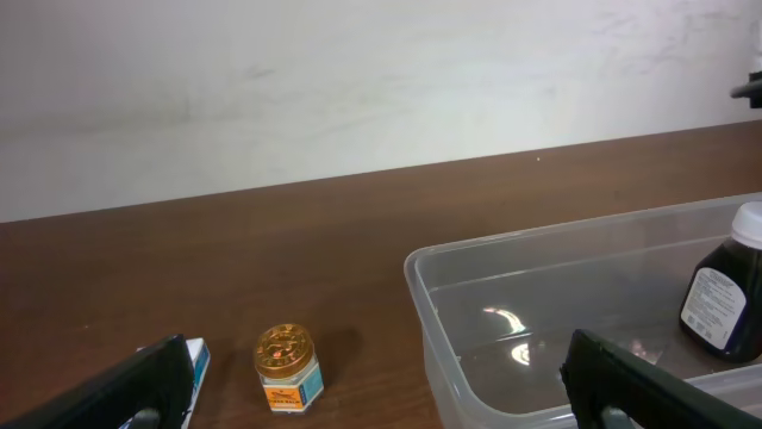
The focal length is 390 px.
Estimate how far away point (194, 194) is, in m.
0.597
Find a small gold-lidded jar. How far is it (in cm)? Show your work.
Pixel: (287, 365)
Edge pixels: (260, 376), (316, 362)
Size in the image = √((316 - 260)² + (376 - 362)²) = 58 px
Physical size ≈ 3.7 cm
Distance = focal length · physical size / size in the image = 390 · 3.7 / 58 = 24.9 cm
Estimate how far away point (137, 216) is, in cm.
55.2
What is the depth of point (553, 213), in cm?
48.3
